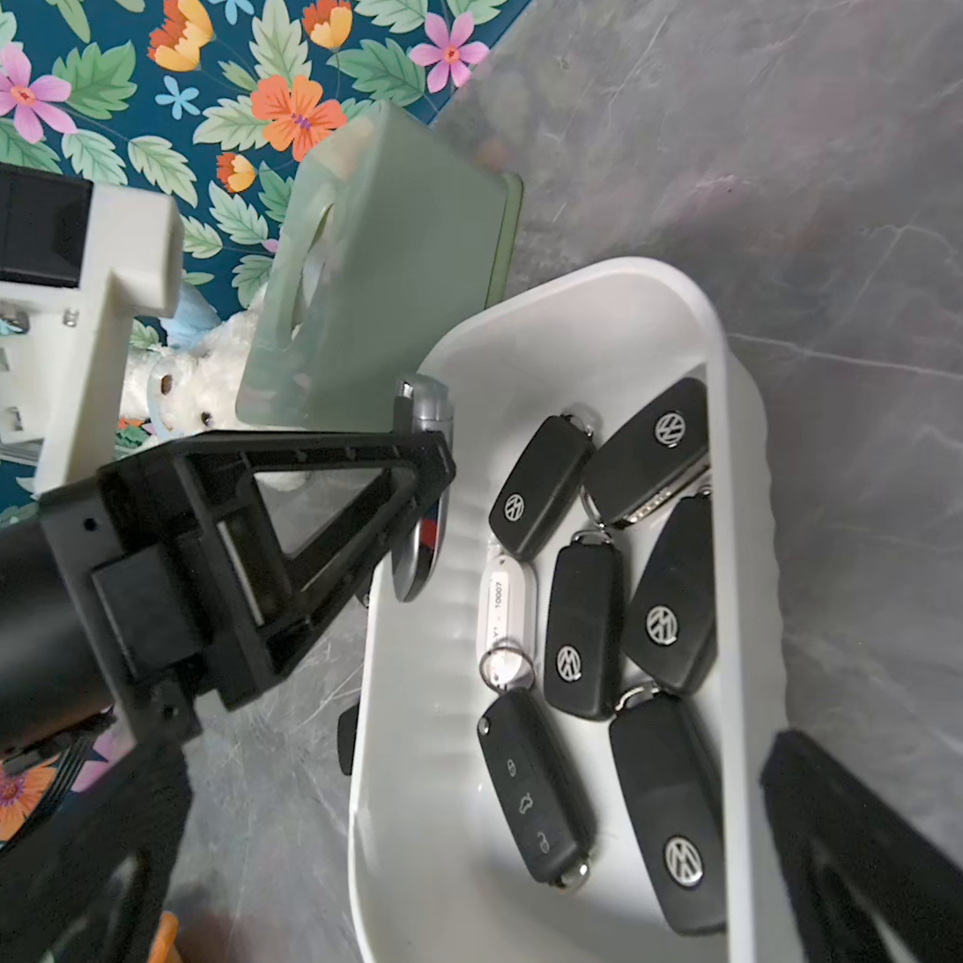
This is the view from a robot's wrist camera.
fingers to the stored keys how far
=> 15.2 cm.
